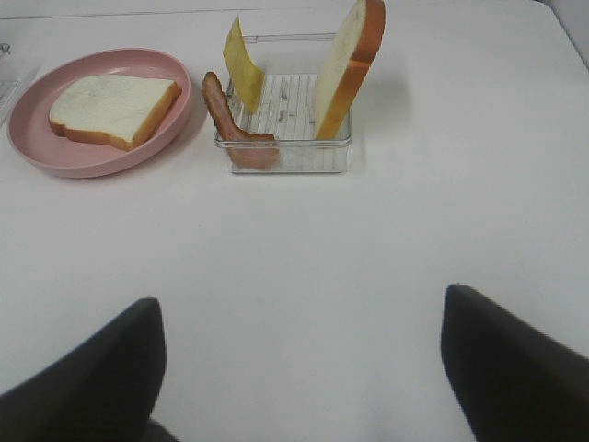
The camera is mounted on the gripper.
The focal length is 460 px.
- Distance, pixel (172, 33) to pixel (45, 337), in m? No need to be exact.
- Estimated: 0.46 meters.
- Is pixel (45, 337) nearer than 0.8 meters to the camera or not?
- yes
- I need the depth offset of pixel (67, 76) relative to pixel (97, 271), please. Measure in m. No need to be exact.
- Depth difference is 0.16 meters.
- How long would a straight line from pixel (67, 76) to pixel (72, 312) be, in m? No need to be exact.
- Just about 0.33 meters.
- Is pixel (377, 161) less than 0.3 meters away from where the picture was taken?
- no
